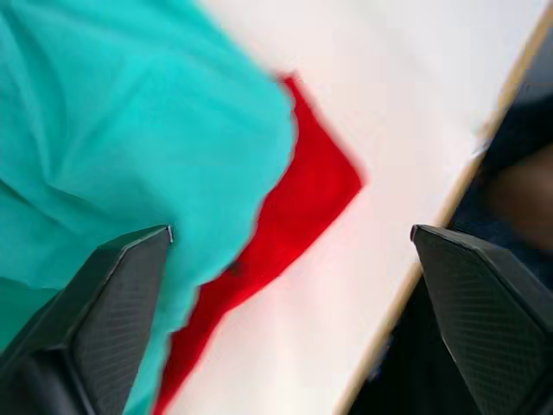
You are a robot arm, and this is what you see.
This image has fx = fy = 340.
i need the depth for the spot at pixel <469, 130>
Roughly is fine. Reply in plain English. In this image, the depth of the spot at pixel <469, 130> is roughly 0.28 meters.
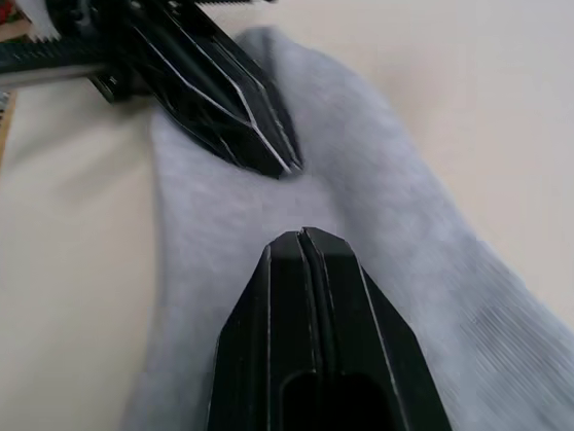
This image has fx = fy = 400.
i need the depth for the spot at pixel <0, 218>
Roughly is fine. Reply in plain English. In this image, the depth of the spot at pixel <0, 218> is roughly 0.13 meters.
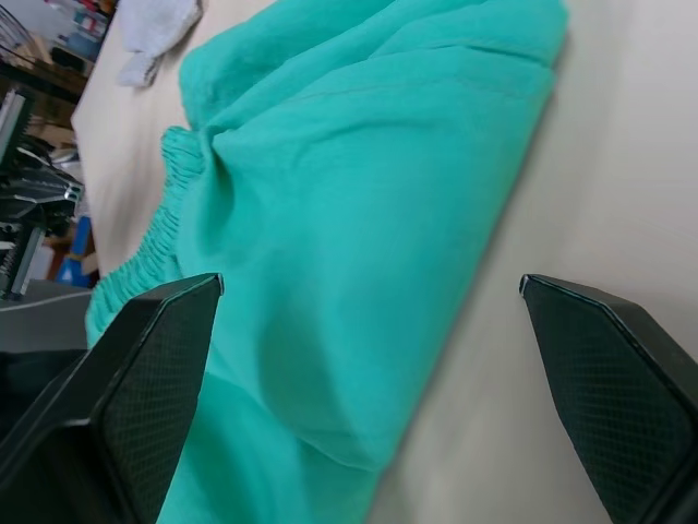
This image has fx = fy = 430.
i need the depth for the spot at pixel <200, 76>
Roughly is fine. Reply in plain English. In this image, the depth of the spot at pixel <200, 76> is roughly 0.18 meters.
